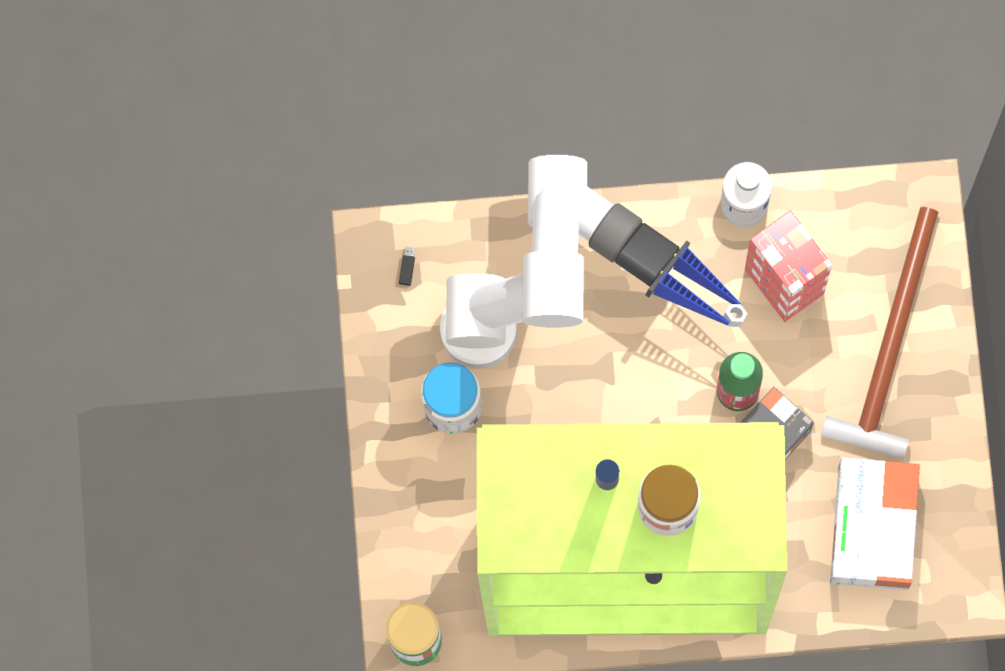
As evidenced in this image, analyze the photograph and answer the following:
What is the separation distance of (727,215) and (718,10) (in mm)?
802

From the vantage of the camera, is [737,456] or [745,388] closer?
[737,456]

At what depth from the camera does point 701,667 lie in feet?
18.52

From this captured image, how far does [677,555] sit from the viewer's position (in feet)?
14.79

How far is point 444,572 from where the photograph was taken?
16.570 ft

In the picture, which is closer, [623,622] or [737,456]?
[737,456]

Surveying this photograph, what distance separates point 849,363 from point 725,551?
655mm

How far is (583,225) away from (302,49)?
98.0 centimetres

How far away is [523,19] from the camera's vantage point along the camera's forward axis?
585.3 cm

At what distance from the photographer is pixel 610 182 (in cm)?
579.8

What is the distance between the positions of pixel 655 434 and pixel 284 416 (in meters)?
1.29

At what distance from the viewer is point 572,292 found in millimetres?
4834

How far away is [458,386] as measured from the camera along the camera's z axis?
4987mm

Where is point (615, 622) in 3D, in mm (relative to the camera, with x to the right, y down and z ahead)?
(144, 367, 5020)

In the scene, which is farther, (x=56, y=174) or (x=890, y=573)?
(x=56, y=174)

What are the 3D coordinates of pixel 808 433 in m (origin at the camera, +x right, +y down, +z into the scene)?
(0.394, 0.126, 5.061)

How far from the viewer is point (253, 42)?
585.4cm
